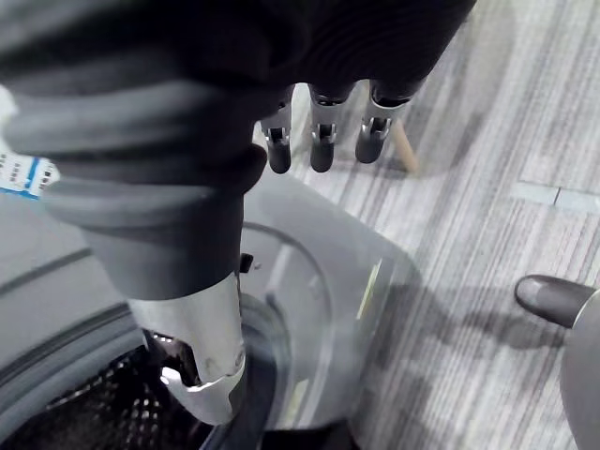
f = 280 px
Q1. Depth ordering question: pixel 566,26 in front of pixel 166,339 relative to the camera? Answer in JSON.
A1. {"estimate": false}

Q2. Between pixel 183,264 and pixel 19,302, which is further from where the shot was taken? Answer in JSON.
A2. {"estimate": "pixel 19,302"}

Q3. How much distance lies between pixel 231,179 and pixel 19,302, point to point (centimeters)? Answer in JSON.
A3. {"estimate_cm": 14.6}

Q4. Would you say pixel 352,234 sits under 60 cm away from the camera? Answer in JSON.
A4. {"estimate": true}

Q5. At what distance from the camera does pixel 231,179 appear (centimeters)? Answer in JSON.
A5. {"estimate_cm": 5.9}

